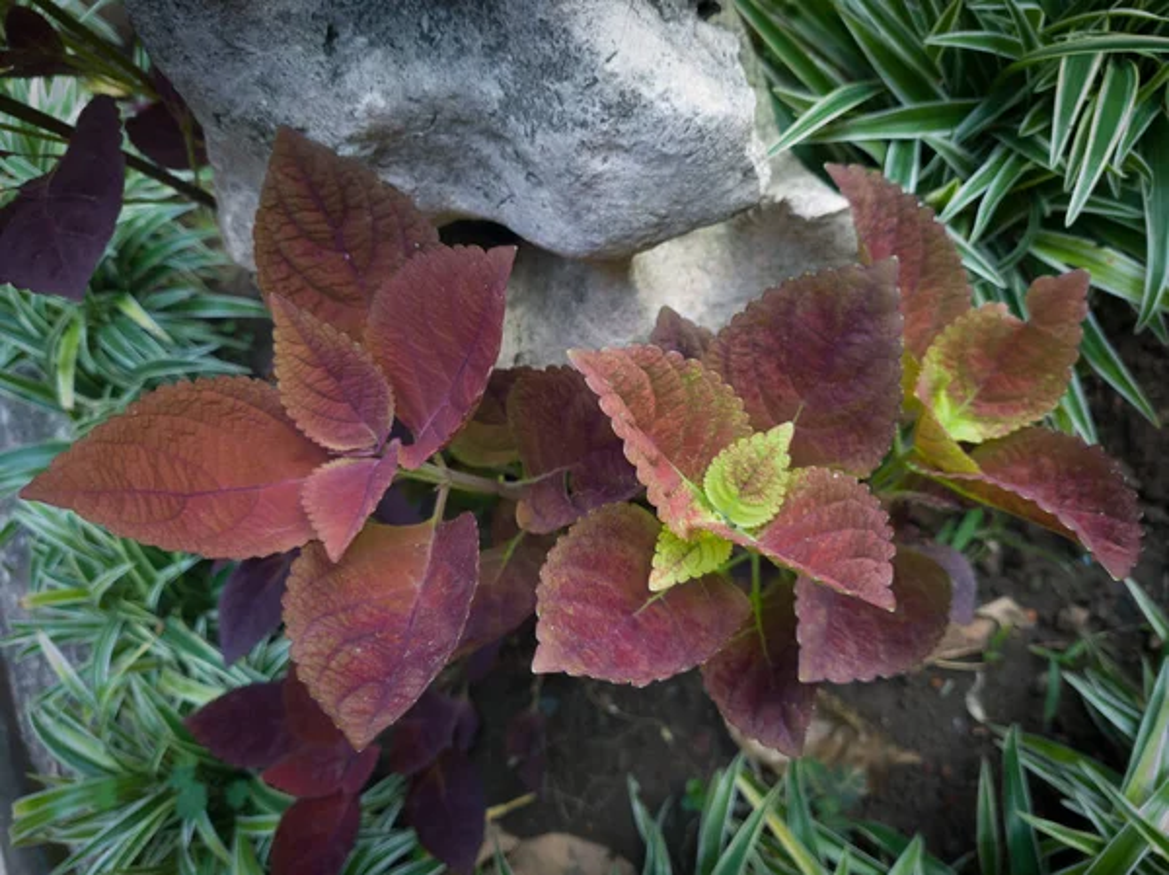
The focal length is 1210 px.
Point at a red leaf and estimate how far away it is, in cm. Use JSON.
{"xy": [193, 470], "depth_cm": 35.0}
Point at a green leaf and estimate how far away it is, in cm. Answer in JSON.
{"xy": [1105, 131], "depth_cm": 51.3}
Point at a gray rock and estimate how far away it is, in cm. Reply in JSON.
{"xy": [677, 273], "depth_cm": 50.7}
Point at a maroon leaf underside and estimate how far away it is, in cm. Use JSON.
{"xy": [380, 618], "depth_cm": 35.8}
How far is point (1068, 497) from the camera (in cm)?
39.6
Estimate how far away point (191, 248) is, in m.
0.655
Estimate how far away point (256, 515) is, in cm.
35.6
